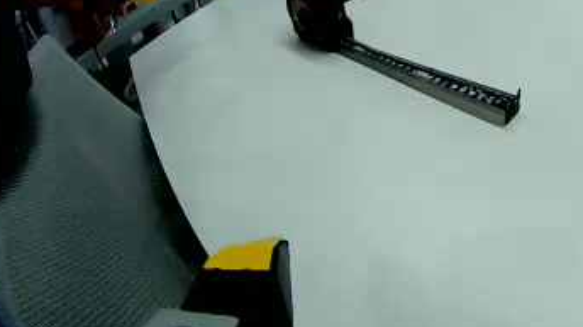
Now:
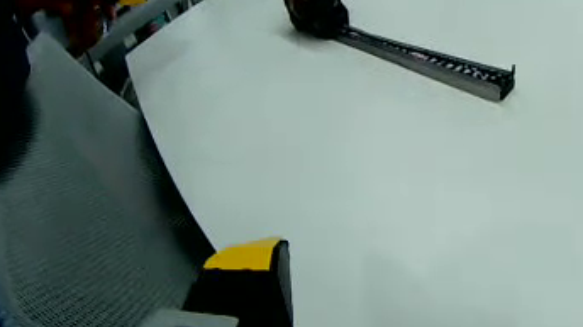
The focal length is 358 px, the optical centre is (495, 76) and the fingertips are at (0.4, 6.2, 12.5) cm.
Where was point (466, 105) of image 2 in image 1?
[471, 124]
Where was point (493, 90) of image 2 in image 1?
[498, 113]
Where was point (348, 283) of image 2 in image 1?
[349, 288]
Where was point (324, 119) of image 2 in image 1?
[326, 135]
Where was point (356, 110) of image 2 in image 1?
[358, 128]
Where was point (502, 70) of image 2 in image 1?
[507, 94]
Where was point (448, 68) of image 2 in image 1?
[452, 89]
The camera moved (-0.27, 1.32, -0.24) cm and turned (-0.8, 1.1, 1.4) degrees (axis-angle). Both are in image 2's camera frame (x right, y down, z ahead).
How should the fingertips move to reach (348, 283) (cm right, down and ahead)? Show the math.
Match in image 1: (349, 288)
Lens distortion: too large to triangulate
Depth by eye: about 17.8 cm
Right of the camera: about -9.0 cm
Down from the camera: about 12.6 cm
Offset = (right, down, depth) - fingertips = (-9.0, 12.6, 17.8) - (0.4, 6.2, 12.5) = (-9.4, 6.4, 5.3) cm
Is that point where the fingertips would close? no
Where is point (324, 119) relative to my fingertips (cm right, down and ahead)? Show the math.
Match in image 1: (326, 135)
Lens distortion: too large to triangulate
Depth by eye: about 29.3 cm
Right of the camera: about -15.3 cm
Down from the camera: about 3.9 cm
Offset = (right, down, depth) - fingertips = (-15.3, 3.9, 29.3) - (0.4, 6.2, 12.5) = (-15.7, -2.3, 16.8) cm
Is that point where the fingertips would close? no
